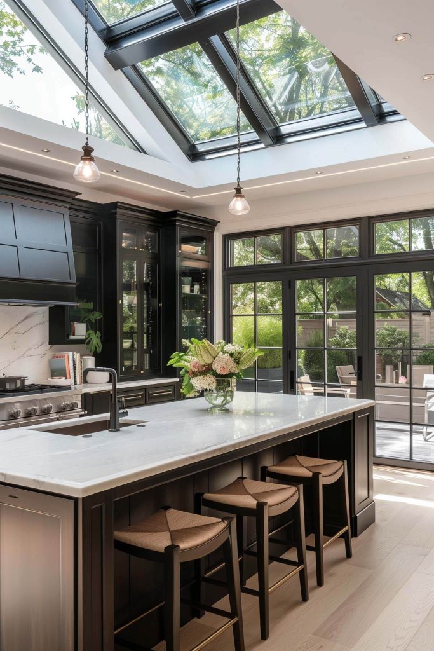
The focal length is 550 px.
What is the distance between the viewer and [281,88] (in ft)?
16.5

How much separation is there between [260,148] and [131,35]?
165cm

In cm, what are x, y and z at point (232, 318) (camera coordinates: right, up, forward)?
(19, 9, 677)

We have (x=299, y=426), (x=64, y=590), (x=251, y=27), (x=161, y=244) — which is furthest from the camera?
(x=161, y=244)

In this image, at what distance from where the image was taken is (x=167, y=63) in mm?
4945

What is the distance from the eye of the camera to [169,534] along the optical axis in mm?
2170

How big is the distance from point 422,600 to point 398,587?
167mm

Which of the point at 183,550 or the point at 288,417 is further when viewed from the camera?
the point at 288,417

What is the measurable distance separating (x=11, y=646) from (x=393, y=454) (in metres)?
4.46

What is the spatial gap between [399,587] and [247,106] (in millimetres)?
4131

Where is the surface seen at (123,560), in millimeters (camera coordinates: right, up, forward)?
(-397, -999, 2354)

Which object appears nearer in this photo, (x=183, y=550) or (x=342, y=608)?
(x=183, y=550)

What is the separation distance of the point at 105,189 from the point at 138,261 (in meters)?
0.84

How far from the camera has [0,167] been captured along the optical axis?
4.97 meters

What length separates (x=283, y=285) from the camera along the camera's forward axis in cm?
631

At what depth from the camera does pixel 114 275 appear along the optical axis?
5.62 metres

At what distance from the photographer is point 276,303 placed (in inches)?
251

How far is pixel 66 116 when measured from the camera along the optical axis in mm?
4797

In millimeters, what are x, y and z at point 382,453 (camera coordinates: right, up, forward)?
(1711, -1326, 5727)

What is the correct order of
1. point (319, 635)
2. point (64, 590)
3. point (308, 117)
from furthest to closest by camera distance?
point (308, 117), point (319, 635), point (64, 590)

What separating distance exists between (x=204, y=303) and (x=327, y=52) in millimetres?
3053

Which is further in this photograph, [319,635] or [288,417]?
[288,417]

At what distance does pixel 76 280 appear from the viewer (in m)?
5.42
